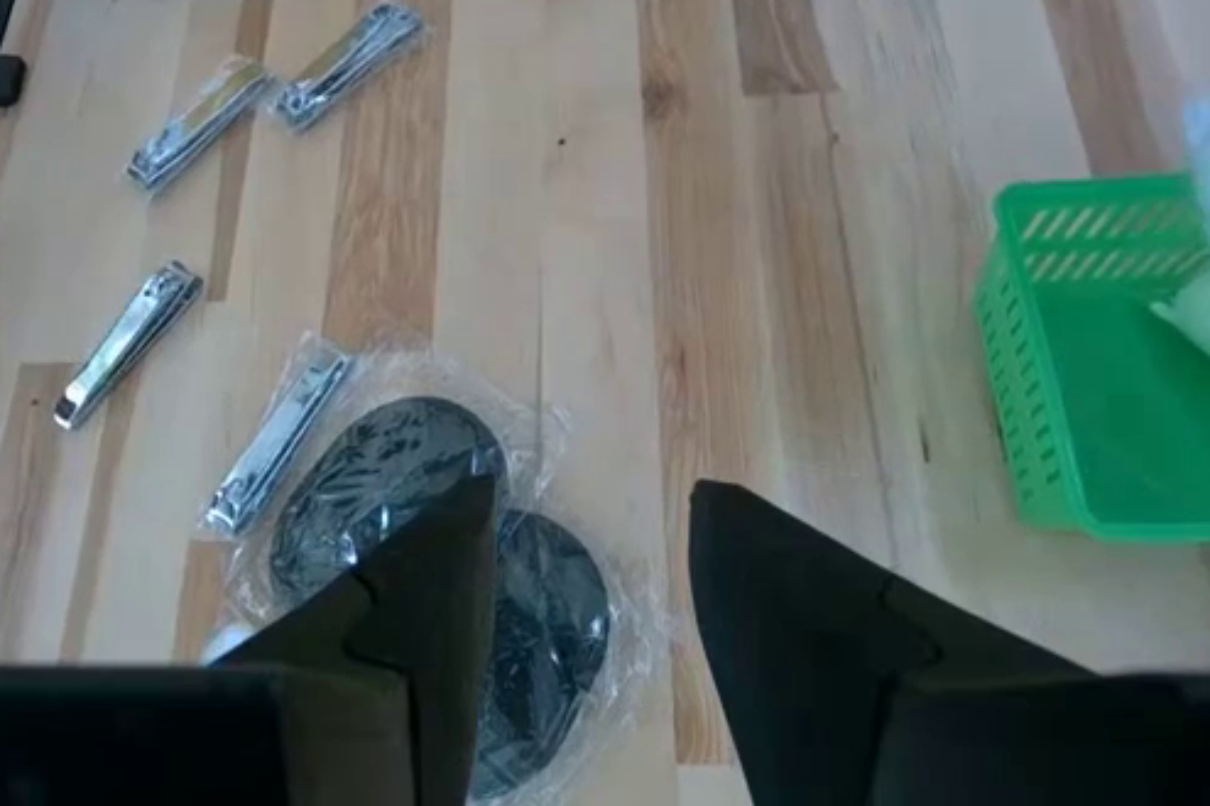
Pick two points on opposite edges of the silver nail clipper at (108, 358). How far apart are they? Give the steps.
Physical span ≈ 7.8 cm
Endpoints: (55, 417), (187, 272)
Span in pixels = √((187 - 55)² + (417 - 272)²) = 196 px
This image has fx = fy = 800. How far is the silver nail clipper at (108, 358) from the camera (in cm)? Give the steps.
Depth = focal length · physical span / span in pixels = 800 · 7.8 / 196 = 31.8 cm
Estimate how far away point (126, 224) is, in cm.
35.5
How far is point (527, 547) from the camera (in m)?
0.274
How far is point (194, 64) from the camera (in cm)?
38.5
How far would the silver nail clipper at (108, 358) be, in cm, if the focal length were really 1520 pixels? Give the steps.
Depth = focal length · physical span / span in pixels = 1520 · 7.8 / 196 = 60.5 cm
